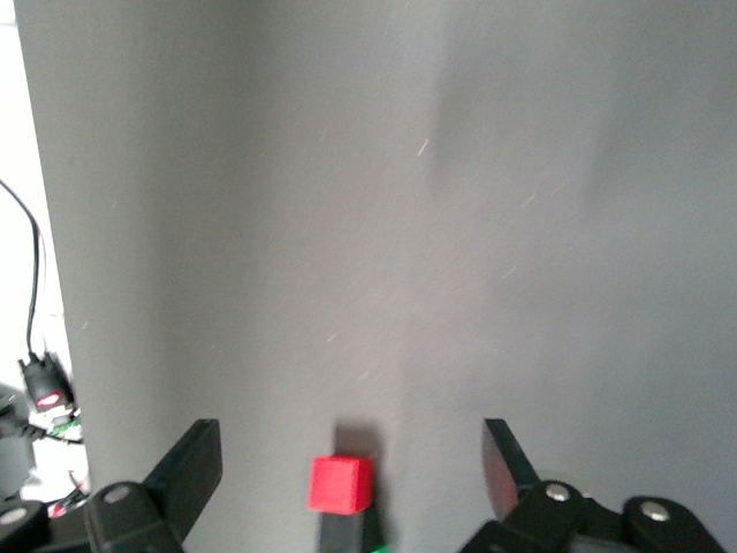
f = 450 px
Prompt: Does the red cube seen at (341, 478) surpass 3 centimetres in width?
a) Yes
b) No
Response: a

Prompt: Give the depth of the red cube seen at (341, 478) relative to the camera.
a) 66.4 centimetres
b) 32.9 centimetres
Response: b

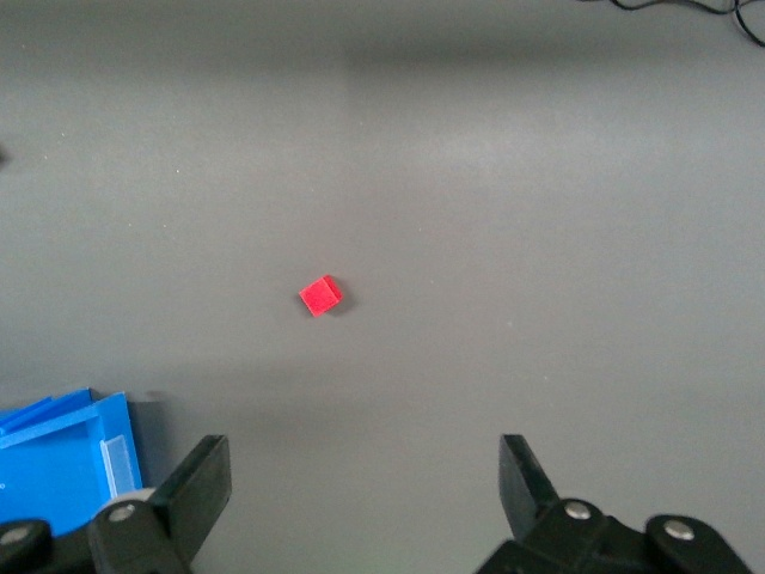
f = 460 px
Prompt: Give the depth of the red cube seen at (323, 293) relative to the camera.
a) 83.0 centimetres
b) 39.7 centimetres
c) 57.4 centimetres
d) 120.0 centimetres
Response: c

